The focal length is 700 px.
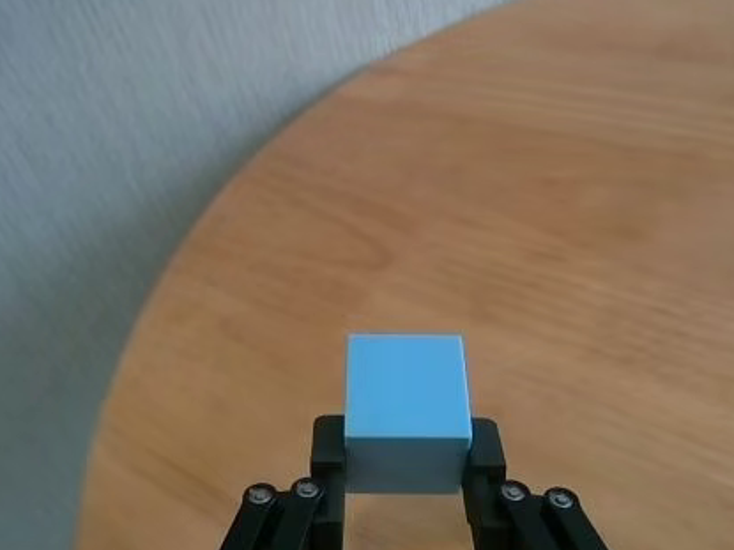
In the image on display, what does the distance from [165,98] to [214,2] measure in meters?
0.057

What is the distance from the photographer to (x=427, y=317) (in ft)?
0.910

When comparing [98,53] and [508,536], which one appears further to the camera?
[98,53]

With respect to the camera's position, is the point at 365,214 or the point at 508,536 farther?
the point at 365,214

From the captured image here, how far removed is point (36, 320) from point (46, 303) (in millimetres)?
14

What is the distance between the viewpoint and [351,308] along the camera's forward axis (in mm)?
289

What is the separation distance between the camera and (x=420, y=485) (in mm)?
176

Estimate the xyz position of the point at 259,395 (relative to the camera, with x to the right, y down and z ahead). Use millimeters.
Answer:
(-41, 46, 267)

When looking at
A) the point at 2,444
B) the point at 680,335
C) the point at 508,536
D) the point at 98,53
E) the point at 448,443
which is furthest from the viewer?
the point at 2,444

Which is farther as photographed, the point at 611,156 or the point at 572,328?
the point at 611,156

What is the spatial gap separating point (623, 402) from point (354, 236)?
13.9 centimetres

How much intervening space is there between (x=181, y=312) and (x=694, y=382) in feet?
0.677

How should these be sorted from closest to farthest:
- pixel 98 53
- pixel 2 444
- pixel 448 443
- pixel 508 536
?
1. pixel 508 536
2. pixel 448 443
3. pixel 98 53
4. pixel 2 444

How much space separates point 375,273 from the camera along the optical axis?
300 mm

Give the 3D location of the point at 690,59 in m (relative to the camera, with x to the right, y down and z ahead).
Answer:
(0.171, -0.114, 0.364)

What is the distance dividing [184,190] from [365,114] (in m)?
0.118

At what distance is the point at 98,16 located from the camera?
1.100ft

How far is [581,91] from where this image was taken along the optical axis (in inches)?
14.30

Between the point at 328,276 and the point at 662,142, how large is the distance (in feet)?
0.551

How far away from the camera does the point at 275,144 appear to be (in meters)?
0.383

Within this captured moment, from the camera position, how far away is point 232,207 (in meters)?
0.351

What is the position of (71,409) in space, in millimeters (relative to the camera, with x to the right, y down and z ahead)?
(-199, 90, 465)

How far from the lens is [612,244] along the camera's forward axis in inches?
11.22
